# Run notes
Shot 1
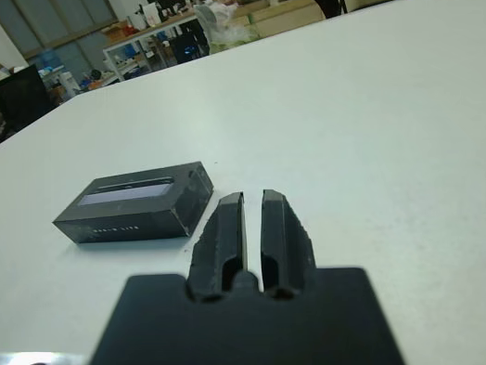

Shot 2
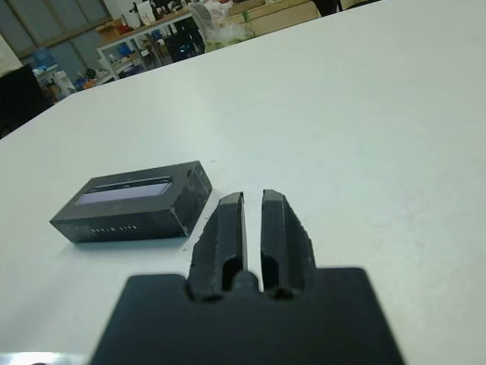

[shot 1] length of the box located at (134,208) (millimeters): 123
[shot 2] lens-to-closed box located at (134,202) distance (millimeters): 192
